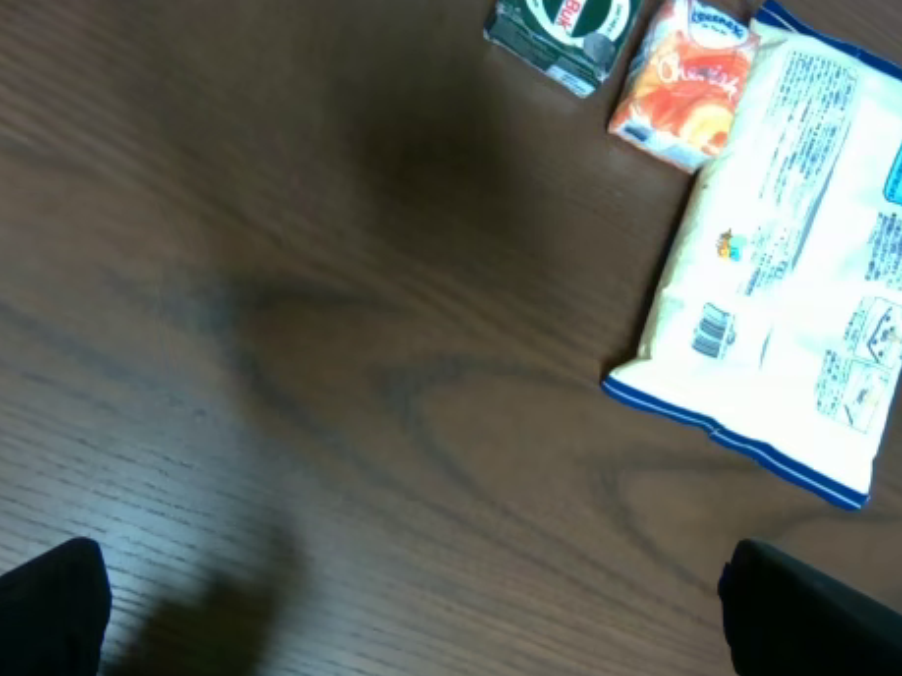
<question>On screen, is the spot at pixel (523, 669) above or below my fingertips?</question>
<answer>below</answer>
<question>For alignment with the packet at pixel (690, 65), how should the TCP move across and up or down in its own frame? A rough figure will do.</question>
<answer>right 0.13 metres, up 0.06 metres</answer>
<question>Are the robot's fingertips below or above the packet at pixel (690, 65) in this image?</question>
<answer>below</answer>
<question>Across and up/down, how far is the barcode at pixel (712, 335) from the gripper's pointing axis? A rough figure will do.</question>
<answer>right 0.14 metres, down 0.05 metres</answer>
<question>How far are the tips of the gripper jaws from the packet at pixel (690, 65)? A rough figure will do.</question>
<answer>0.30 metres</answer>
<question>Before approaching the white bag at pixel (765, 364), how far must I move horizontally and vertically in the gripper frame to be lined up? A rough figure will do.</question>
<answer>right 0.17 metres, down 0.06 metres</answer>
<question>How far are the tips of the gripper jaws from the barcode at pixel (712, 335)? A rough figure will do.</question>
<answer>0.25 metres</answer>
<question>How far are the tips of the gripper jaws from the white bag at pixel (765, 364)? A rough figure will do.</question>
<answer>0.26 metres</answer>
